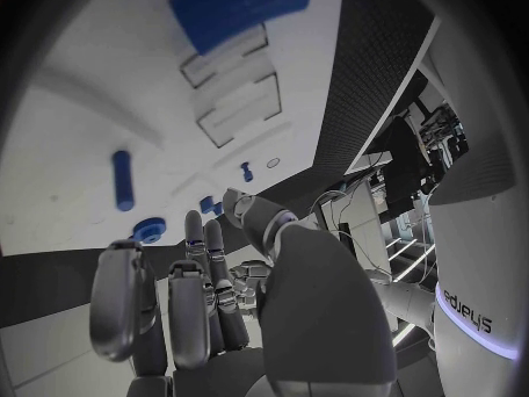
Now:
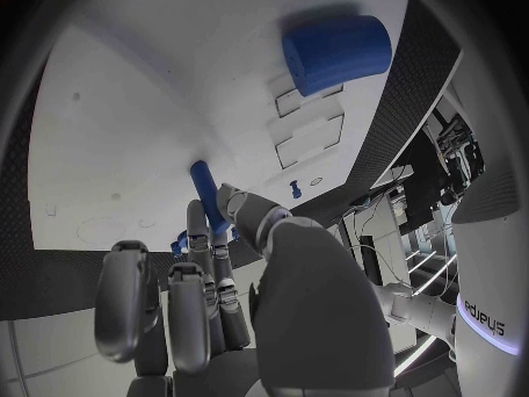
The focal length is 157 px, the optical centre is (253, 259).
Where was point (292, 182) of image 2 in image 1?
[243, 164]
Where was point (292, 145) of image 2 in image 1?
[221, 119]
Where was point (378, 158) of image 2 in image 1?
[348, 138]
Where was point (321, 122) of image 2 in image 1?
[249, 87]
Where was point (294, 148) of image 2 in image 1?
[225, 122]
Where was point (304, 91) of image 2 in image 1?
[197, 49]
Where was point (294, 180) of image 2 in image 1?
[244, 162]
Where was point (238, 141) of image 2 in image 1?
[160, 124]
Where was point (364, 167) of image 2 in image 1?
[332, 148]
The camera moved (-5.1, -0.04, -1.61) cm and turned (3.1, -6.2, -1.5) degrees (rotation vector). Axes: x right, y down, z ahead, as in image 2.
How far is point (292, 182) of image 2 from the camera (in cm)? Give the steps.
In image 1: (243, 164)
Lens distortion: too large to triangulate
Depth ≈ 22.1 cm
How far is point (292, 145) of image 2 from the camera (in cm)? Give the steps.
In image 1: (221, 119)
Lens distortion: too large to triangulate
Depth ≈ 13.3 cm
